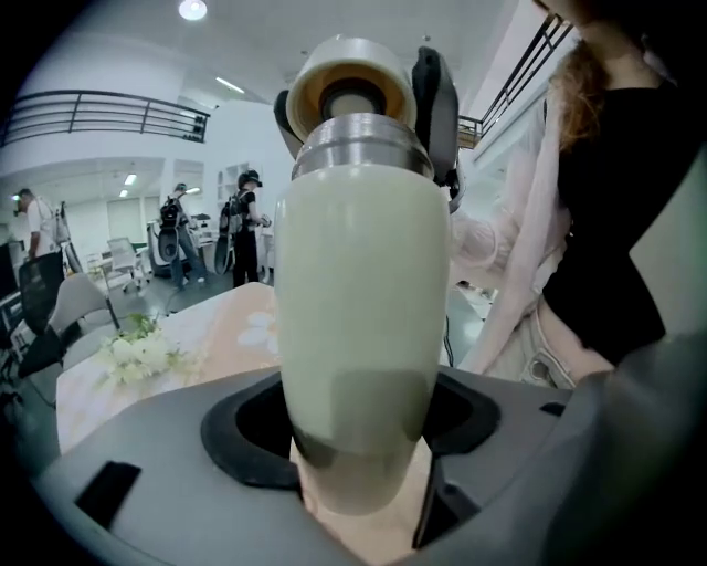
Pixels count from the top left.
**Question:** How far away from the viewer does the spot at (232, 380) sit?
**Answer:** Estimated at 5.2 inches.

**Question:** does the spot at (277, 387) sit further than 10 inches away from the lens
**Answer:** No

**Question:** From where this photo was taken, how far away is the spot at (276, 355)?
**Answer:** I'd estimate 11.9 inches.

